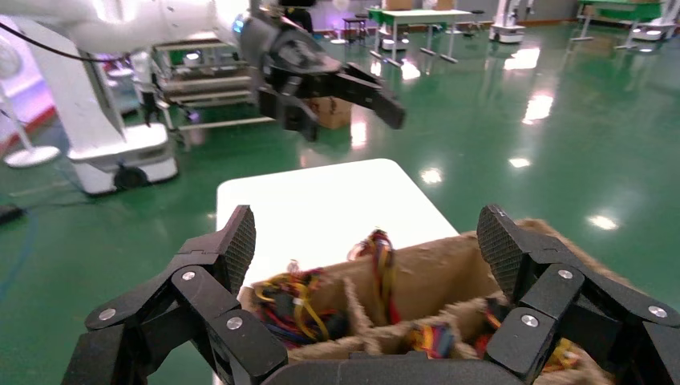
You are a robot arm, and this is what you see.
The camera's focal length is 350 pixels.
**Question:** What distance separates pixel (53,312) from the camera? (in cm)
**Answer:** The depth is 132.9 centimeters.

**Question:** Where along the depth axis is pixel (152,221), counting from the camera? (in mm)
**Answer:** That's 1793 millimeters.

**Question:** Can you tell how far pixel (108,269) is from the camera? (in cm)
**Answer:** Roughly 151.8 centimeters from the viewpoint.

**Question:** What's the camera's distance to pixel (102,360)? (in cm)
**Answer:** Pixel (102,360) sits about 7.3 centimeters away.

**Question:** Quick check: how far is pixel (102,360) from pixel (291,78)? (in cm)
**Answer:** Just about 34.3 centimeters.

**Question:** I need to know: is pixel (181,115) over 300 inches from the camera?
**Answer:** No.

